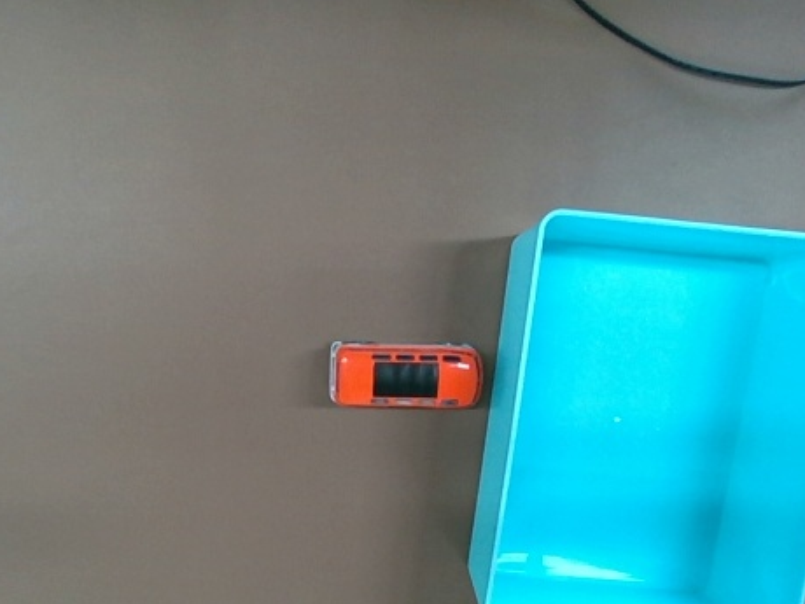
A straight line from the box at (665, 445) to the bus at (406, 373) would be 25.3cm long.
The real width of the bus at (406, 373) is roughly 4.6cm.
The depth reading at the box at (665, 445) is 58.8cm.
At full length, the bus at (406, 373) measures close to 11.8cm.
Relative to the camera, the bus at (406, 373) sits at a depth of 51.9cm.
